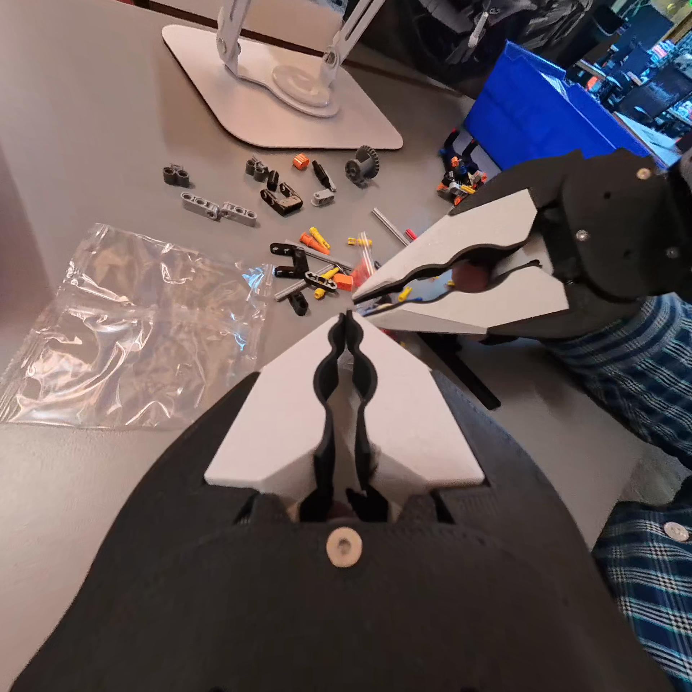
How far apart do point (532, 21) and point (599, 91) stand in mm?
5059

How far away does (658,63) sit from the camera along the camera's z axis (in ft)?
13.111

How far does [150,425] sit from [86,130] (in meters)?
0.203

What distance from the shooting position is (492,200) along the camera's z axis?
0.146 metres

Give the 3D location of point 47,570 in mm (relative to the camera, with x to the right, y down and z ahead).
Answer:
(-105, 79, 102)

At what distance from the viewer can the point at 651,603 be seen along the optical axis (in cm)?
15.2

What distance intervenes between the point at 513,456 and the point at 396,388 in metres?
0.034

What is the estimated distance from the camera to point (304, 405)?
0.269 ft

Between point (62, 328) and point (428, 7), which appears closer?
point (62, 328)

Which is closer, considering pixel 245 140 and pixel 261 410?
pixel 261 410

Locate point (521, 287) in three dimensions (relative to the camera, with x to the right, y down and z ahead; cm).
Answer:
(8.6, -2.9, 14.3)

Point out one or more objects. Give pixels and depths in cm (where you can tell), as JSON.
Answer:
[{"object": "empty clear bag", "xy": [131, 329]}, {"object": "part-built assembly", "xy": [458, 183]}, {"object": "grey table", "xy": [93, 112], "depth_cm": 19.8}]

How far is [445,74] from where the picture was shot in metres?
0.533

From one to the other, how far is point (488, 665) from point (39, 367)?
7.01 inches

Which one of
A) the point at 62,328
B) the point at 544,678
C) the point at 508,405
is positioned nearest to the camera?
the point at 544,678

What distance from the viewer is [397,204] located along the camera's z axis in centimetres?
29.8

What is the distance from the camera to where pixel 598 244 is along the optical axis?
139 mm

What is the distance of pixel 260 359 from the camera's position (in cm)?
16.7
